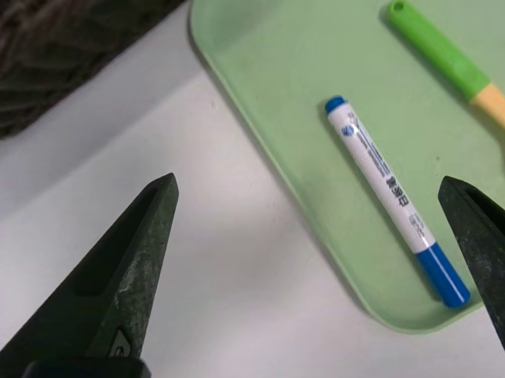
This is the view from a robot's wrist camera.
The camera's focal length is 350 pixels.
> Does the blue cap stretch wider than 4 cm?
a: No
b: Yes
a: No
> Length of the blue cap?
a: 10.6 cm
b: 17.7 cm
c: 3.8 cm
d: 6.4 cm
c: 3.8 cm
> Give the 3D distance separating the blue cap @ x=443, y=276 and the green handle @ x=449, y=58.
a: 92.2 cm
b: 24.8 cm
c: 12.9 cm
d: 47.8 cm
c: 12.9 cm
